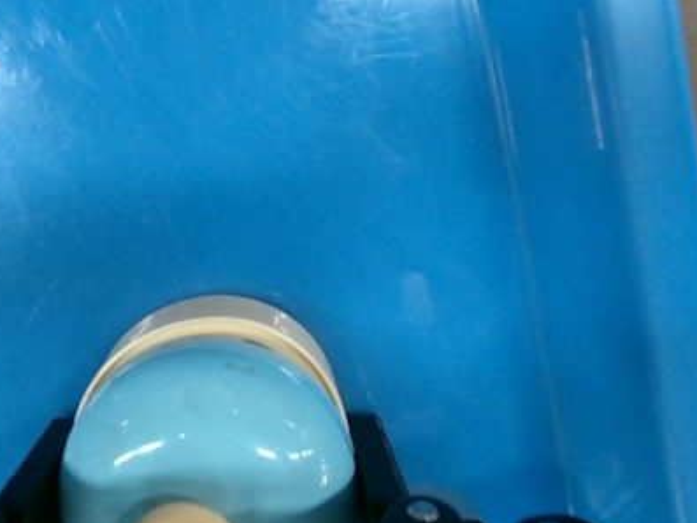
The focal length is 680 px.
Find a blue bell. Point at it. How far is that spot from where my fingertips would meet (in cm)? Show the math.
Where the fingertips would meet: at (213, 444), depth ~ 16.4 cm
Blue bell: at (211, 487), depth ~ 11.4 cm
Ahead = object depth - fingertip depth = 11.4 - 16.4 = -5.0 cm
Right of the fingertips ~ 0.3 cm
Down from the fingertips ~ -1.1 cm
Total distance = sqrt(ahead**2 + right**2 + down**2) = sqrt((-5.0)**2 + 0.3**2 + (-1.1)**2) = 5.1 cm
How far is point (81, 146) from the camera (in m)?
0.146
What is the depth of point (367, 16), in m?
0.141
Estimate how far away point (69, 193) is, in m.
0.147
